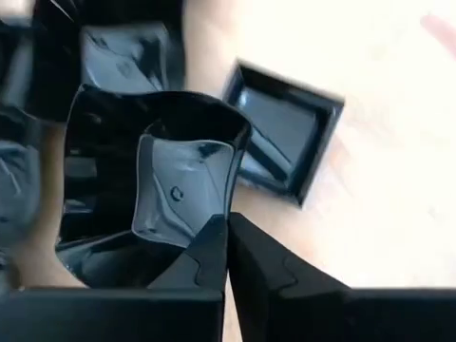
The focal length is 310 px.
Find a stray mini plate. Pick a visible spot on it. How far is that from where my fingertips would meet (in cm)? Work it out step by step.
Where the fingertips would meet: at (222, 224), depth: about 10.9 cm
Stray mini plate: at (292, 114), depth: about 17.6 cm
Forward = object depth - fingertip depth = 17.6 - 10.9 = 6.7 cm
Right of the fingertips: about 4.7 cm
Down from the fingertips: about -5.2 cm
Total distance = sqrt(forward^2 + right^2 + down^2) = sqrt(6.7^2 + 4.7^2 + (-5.2)^2) = 9.7 cm
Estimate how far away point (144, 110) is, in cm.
13.2
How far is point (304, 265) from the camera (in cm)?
6.7
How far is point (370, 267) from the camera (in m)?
0.168
